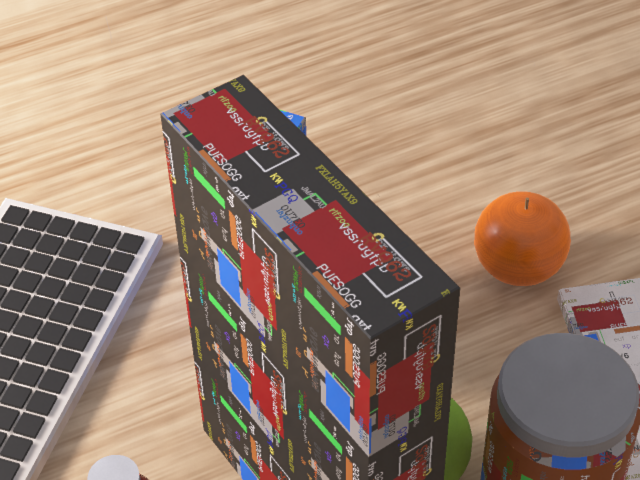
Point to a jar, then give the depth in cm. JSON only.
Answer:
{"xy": [562, 412], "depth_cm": 81.7}

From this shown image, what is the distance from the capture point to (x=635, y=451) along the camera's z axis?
0.94m

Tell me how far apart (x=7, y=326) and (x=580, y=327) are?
1.329ft

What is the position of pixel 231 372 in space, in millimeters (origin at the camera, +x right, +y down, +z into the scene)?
(-53, 79, 855)

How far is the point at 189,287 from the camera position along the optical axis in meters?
0.85

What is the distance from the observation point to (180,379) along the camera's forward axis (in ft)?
3.28

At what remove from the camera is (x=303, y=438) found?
0.80 meters

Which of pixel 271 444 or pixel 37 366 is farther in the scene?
pixel 37 366

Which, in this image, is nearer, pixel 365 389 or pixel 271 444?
pixel 365 389

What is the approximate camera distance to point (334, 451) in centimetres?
76.2

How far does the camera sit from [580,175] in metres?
1.13

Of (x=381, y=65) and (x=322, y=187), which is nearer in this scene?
(x=322, y=187)

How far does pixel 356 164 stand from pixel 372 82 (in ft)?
0.32

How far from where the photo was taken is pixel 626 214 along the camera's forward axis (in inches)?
43.19

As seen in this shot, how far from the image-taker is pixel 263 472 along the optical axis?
894 millimetres

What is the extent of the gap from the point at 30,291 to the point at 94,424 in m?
0.12

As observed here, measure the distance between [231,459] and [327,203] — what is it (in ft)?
0.97

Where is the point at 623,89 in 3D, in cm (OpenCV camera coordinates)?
(25.3, -12.5, 119.1)
